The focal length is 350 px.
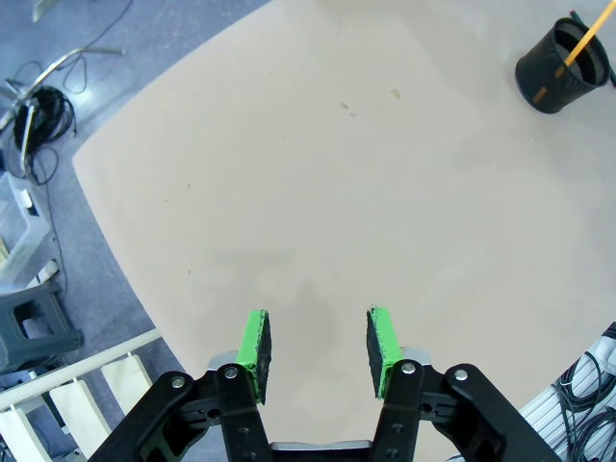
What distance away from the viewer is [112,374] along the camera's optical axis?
1133 mm

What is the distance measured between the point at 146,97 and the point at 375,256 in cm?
32.8

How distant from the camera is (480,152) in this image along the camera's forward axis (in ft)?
1.13

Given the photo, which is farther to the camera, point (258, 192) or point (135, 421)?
point (258, 192)

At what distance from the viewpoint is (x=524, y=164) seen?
0.34 metres

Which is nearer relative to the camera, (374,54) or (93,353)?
(374,54)

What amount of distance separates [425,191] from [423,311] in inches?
5.00

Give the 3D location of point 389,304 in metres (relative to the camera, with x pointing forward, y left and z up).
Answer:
(0.353, -0.086, -0.072)

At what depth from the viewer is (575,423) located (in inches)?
18.03

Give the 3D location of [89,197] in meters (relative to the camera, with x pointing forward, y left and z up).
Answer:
(0.380, 0.276, 0.048)

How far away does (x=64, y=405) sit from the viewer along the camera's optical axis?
0.89 meters

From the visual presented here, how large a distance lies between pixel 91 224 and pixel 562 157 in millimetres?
1559

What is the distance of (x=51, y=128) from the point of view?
1.30 meters

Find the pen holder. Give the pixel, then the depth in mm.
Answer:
[564, 69], 246 mm

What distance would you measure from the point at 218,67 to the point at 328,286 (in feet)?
0.91

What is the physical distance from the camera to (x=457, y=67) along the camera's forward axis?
1.128 feet

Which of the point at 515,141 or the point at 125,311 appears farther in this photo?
the point at 125,311

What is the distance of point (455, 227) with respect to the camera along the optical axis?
0.35m
